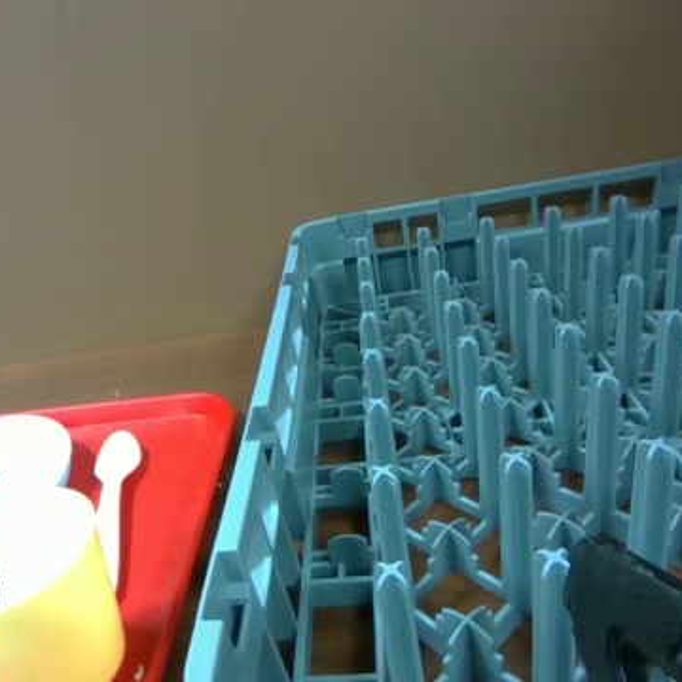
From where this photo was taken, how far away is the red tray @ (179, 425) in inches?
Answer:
19.2
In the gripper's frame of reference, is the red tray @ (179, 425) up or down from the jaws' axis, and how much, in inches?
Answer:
down 7.6
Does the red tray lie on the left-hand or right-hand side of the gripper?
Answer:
left
